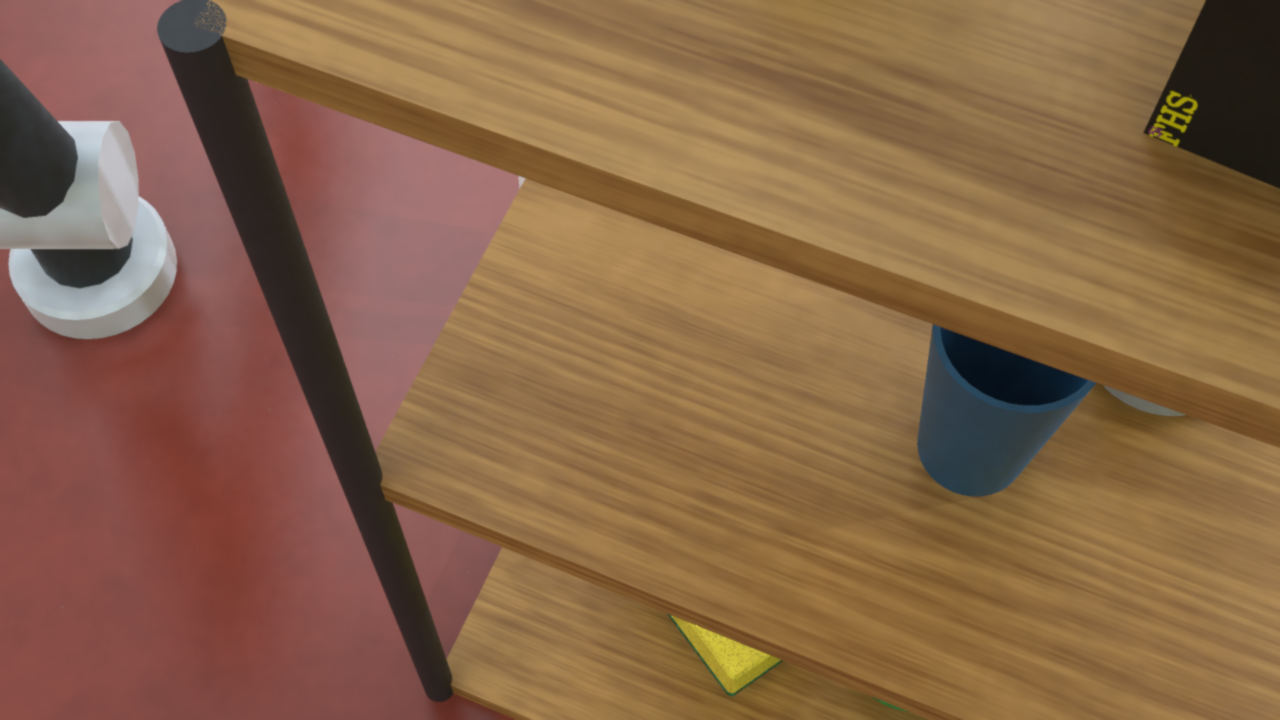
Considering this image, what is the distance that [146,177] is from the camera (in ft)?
3.87

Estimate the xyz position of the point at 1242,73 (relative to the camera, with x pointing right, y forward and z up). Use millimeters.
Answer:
(147, 390, 70)

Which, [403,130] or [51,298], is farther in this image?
[51,298]

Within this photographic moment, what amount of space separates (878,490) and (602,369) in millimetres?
137

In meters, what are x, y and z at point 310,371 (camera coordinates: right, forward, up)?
(-0.124, 0.603, -0.004)

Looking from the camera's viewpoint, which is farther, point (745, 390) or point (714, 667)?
point (714, 667)

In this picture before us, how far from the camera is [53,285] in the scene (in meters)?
1.10

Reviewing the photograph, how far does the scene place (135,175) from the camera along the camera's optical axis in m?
1.07

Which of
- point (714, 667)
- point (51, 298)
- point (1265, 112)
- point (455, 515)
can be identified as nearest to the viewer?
point (1265, 112)

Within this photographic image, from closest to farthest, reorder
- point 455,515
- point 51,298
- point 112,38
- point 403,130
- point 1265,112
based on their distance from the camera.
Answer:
point 1265,112 < point 403,130 < point 455,515 < point 51,298 < point 112,38

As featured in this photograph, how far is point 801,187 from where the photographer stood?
416mm

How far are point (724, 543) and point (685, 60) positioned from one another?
0.31 m

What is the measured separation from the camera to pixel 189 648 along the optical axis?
1.01 m

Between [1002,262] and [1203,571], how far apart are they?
0.35m

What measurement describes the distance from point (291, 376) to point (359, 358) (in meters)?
0.05

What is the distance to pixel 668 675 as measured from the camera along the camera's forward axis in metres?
0.99

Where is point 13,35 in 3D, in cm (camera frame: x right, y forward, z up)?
(-48.6, 124.2, 25.2)

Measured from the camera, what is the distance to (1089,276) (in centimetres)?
40.4

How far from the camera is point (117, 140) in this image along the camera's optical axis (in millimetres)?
1038

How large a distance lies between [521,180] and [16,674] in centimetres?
44.3

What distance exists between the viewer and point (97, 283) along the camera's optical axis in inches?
43.09

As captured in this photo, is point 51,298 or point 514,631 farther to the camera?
point 51,298

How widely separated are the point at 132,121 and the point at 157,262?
0.16 metres
